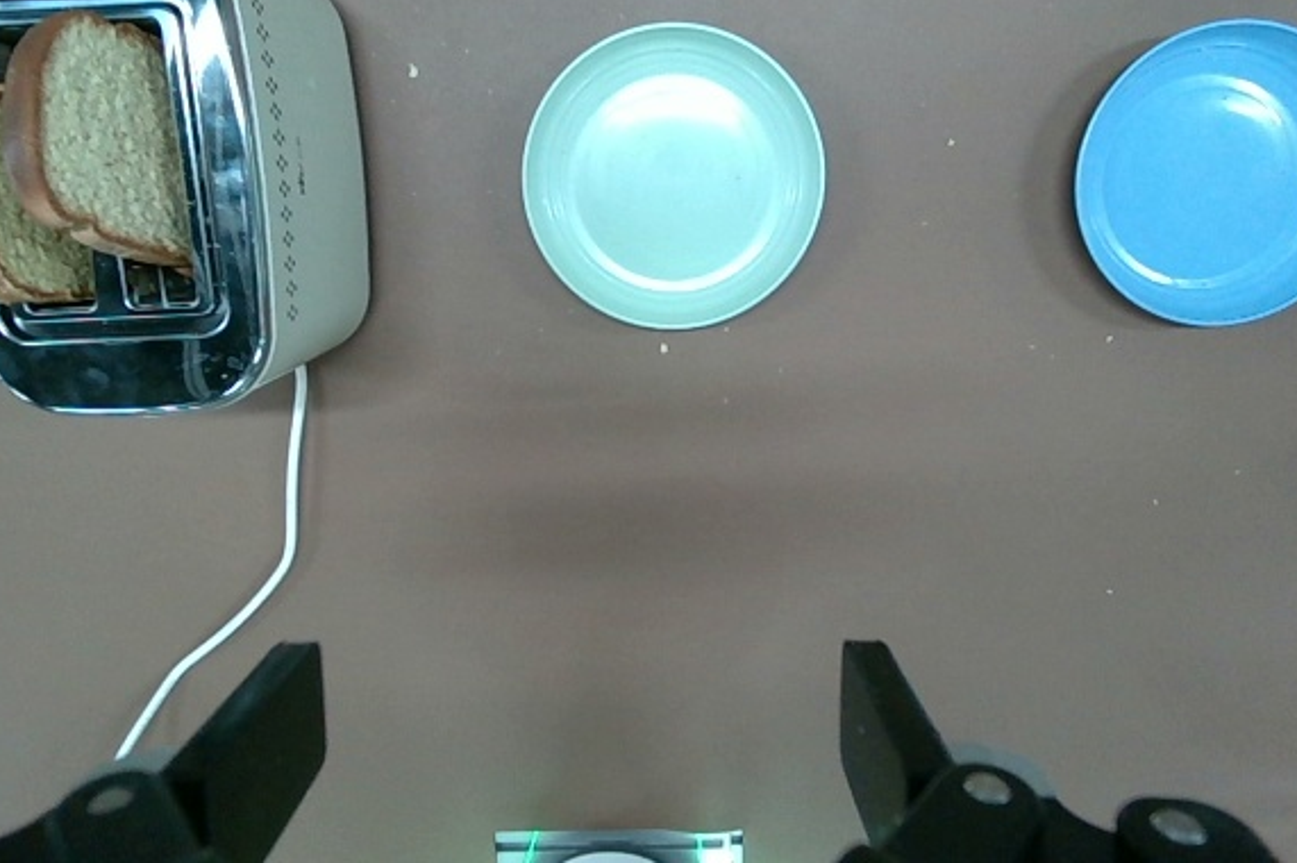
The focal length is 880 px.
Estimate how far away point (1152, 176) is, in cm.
58.4
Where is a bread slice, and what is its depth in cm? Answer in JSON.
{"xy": [14, 260], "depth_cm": 41.0}
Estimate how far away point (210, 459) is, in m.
0.641
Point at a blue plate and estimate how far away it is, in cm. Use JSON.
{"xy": [1220, 146], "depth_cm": 58.0}
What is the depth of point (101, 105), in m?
0.398
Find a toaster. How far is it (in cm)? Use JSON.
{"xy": [273, 294], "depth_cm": 45.0}
